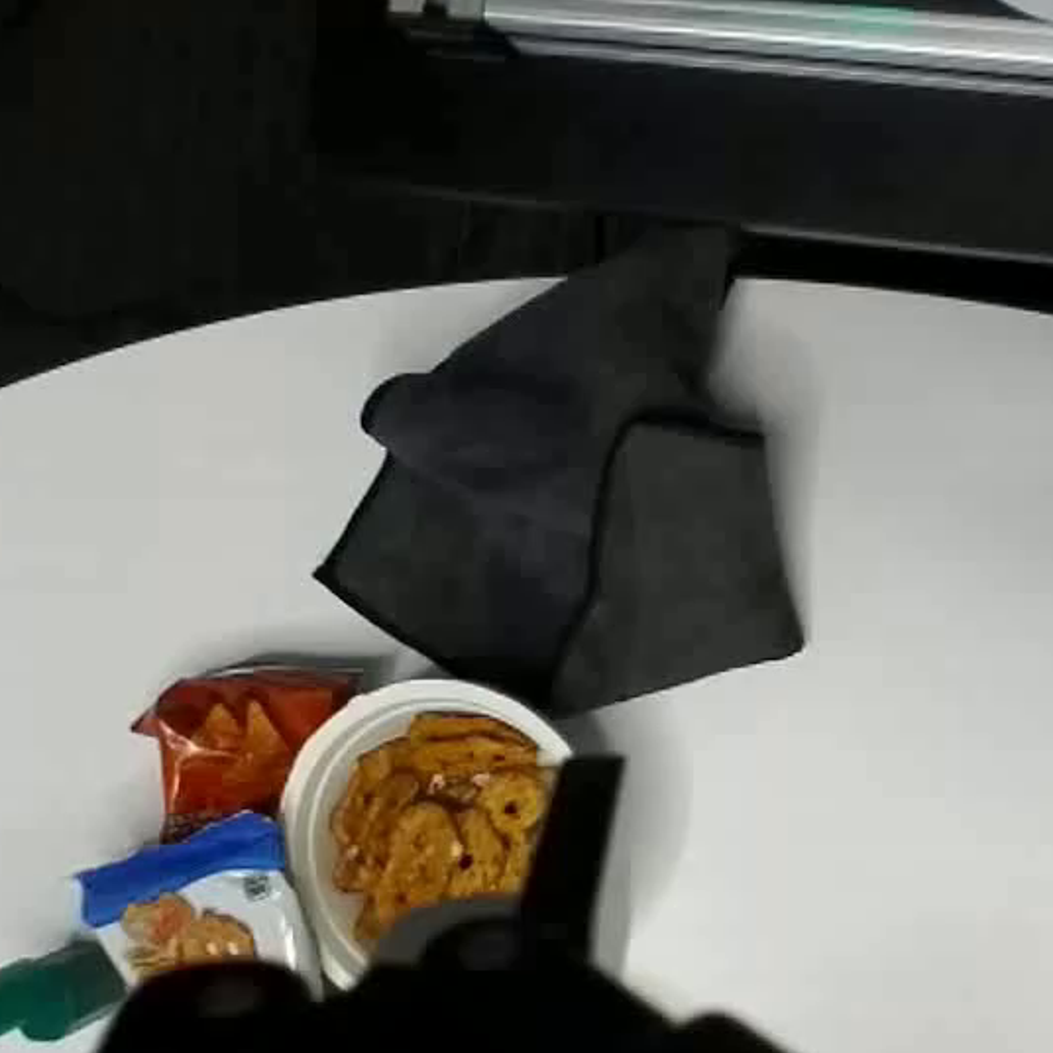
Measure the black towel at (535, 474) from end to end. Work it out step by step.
True size: about 17.7 cm
Edge pixels: (507, 314), (578, 711)
Size in the image = sqrt((578 - 507)^2 + (711 - 314)^2) = 403 px
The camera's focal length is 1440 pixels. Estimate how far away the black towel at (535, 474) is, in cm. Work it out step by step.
Distance from the camera = focal length * true size / size in the image = 1440 * 17.7 / 403 = 63.2 cm
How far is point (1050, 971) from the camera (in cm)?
63.2
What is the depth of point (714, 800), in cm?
65.8
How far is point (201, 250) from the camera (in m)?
1.487
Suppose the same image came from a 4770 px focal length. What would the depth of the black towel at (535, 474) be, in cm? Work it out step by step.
Distance from the camera = focal length * true size / size in the image = 4770 * 17.7 / 403 = 209.5 cm
